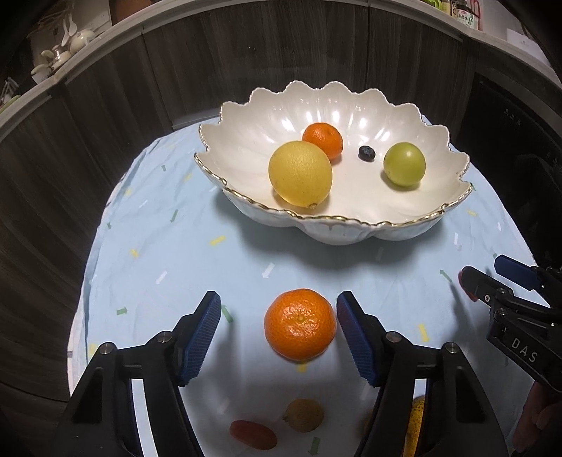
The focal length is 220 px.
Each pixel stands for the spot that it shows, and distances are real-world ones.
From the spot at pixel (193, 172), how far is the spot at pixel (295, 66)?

43.3 cm

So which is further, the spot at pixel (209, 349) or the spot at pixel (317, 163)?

the spot at pixel (317, 163)

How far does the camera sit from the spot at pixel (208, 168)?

15.6 cm

